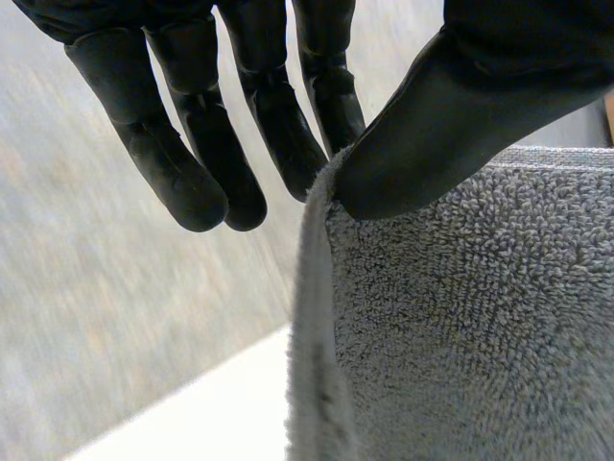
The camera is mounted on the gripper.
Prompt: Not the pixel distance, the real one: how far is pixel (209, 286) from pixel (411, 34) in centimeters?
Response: 71 cm

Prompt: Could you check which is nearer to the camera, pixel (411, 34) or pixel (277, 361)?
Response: Pixel (277, 361)

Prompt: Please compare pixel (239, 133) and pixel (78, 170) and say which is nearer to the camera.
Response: Pixel (78, 170)

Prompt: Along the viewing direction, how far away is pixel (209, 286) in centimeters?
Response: 66 cm

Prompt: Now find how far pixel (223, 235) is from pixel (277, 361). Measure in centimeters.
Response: 24 cm

